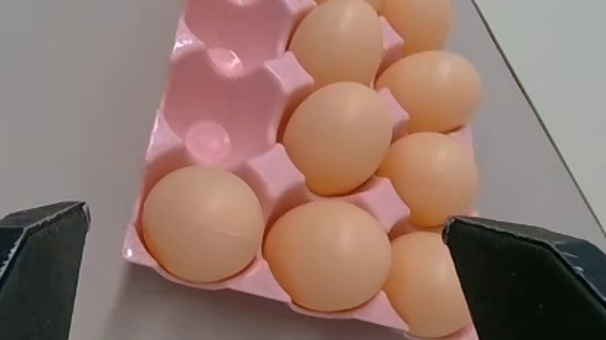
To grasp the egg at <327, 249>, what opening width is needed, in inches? 1.6
